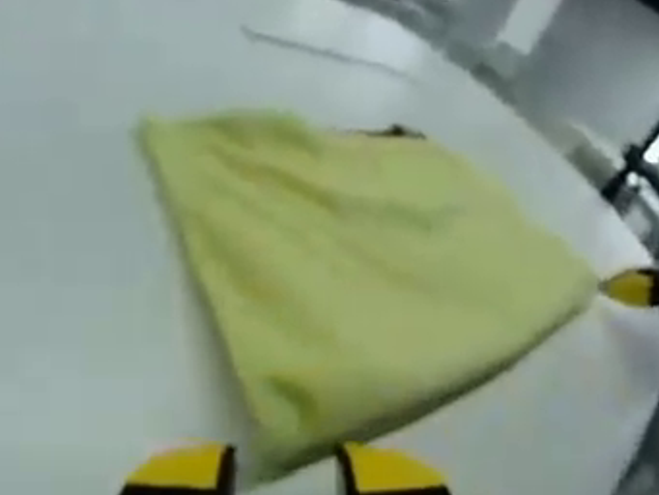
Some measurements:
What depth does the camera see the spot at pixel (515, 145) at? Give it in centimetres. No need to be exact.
The spot at pixel (515, 145) lies at roughly 63 centimetres from the camera.
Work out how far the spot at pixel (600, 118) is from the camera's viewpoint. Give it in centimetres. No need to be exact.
From where the picture was taken, the spot at pixel (600, 118) is about 393 centimetres away.
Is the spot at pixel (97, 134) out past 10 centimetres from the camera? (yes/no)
Yes
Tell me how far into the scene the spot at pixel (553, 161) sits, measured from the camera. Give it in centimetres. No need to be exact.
The range from the camera to the spot at pixel (553, 161) is 72 centimetres.
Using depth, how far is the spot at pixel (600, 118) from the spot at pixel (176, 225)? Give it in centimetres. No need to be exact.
The straight-line distance between the spot at pixel (600, 118) and the spot at pixel (176, 225) is 523 centimetres.
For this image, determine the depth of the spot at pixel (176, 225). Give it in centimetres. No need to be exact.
Along the camera's viewing axis, the spot at pixel (176, 225) is 18 centimetres out.
